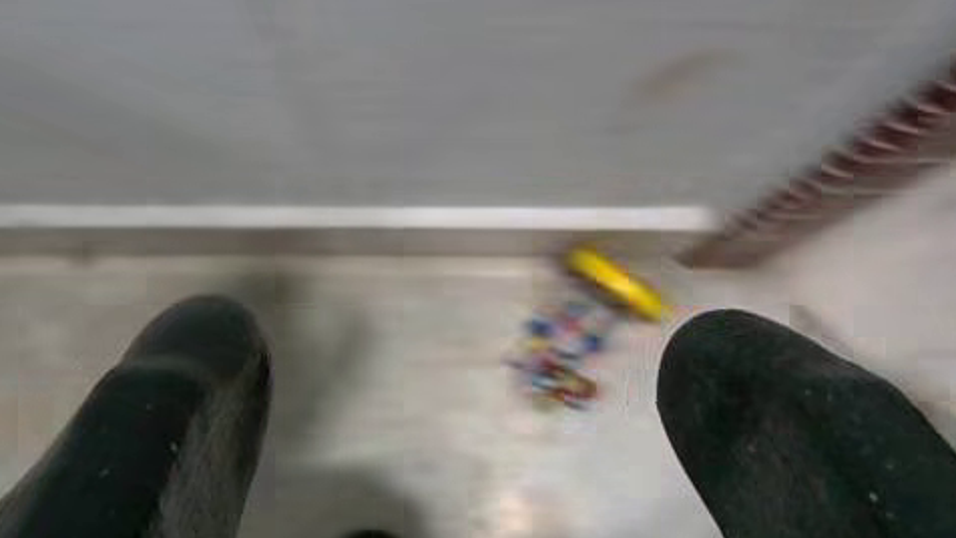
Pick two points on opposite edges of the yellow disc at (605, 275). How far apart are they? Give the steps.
Physical size ≈ 8.0 cm
Endpoints: (571, 253), (664, 313)
Size in the image = √((664 - 571)² + (313 - 253)²) = 111 px
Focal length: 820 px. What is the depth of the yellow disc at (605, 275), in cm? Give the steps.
Depth = focal length × physical size / size in the image = 820 × 8.0 / 111 = 59.1 cm
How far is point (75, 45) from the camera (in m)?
0.348
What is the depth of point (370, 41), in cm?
34.2
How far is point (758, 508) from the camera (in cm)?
8.4
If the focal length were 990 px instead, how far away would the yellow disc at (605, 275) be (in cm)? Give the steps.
Depth = focal length × physical size / size in the image = 990 × 8.0 / 111 = 71.4 cm
